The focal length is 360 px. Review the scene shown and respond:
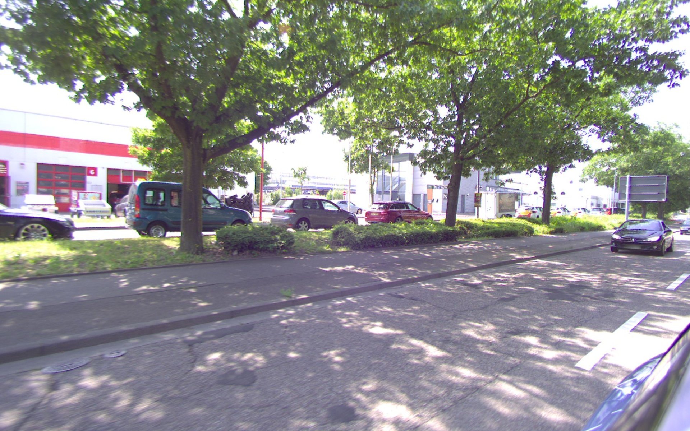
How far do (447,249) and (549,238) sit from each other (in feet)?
29.4

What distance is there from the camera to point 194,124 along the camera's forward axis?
26.2 feet

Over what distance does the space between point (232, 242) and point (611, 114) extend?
81.8 feet

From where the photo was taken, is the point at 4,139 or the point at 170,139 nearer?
the point at 170,139

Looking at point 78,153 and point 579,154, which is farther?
point 78,153

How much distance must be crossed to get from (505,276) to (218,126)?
766cm

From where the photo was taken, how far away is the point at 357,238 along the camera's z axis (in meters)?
10.8

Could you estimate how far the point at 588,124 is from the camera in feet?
78.1

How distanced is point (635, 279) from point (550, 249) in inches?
205

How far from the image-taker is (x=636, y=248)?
45.5ft

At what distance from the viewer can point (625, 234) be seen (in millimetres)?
14282

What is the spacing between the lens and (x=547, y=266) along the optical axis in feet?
33.0

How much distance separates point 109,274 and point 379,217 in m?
13.5

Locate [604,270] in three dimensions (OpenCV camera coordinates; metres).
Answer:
(6.98, 1.52, 9.43)

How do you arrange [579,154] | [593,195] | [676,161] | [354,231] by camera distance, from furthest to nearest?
[593,195], [676,161], [579,154], [354,231]

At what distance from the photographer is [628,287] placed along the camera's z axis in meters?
7.36

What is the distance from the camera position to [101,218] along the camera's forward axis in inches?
717

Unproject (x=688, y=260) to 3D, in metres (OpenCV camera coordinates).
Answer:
(11.72, 1.58, 12.03)

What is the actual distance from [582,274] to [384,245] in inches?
211

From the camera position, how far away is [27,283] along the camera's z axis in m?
5.63

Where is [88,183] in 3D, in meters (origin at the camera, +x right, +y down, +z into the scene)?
(-20.04, -2.14, 28.36)

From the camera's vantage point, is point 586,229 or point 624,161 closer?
point 586,229

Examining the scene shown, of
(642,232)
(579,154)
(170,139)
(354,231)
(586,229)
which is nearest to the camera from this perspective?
(170,139)
